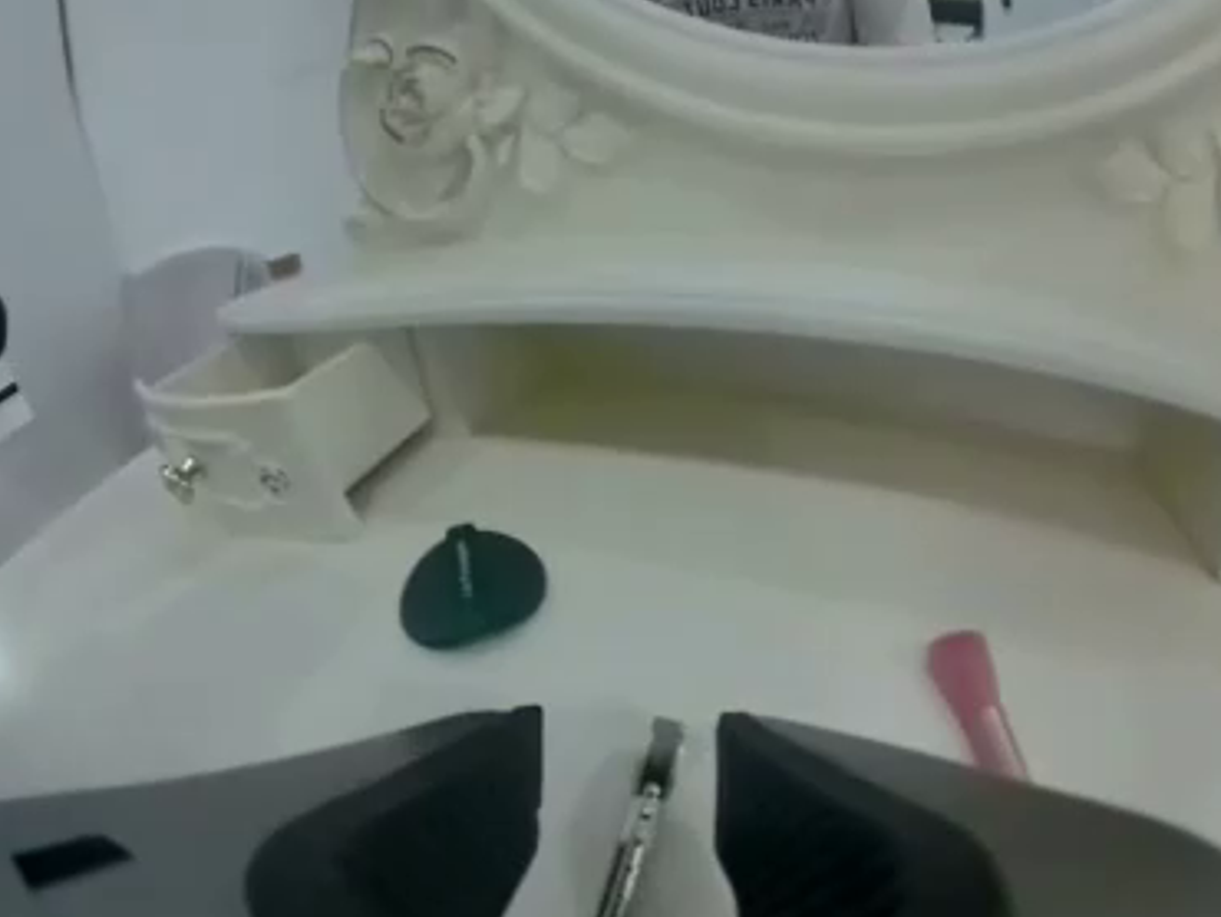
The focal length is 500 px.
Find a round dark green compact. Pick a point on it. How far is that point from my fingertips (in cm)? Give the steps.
Where the fingertips would meet: at (607, 703), depth ≈ 10.7 cm
Round dark green compact: at (480, 585), depth ≈ 16.8 cm
Forward = object depth - fingertip depth = 16.8 - 10.7 = 6.1 cm
Right of the fingertips ≈ -4.9 cm
Down from the fingertips ≈ -1.2 cm
Total distance = sqrt(forward^2 + right^2 + down^2) = sqrt(6.1^2 + (-4.9)^2 + (-1.2)^2) = 7.9 cm
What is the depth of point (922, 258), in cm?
21.9
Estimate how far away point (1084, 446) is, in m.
0.219
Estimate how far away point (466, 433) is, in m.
0.276
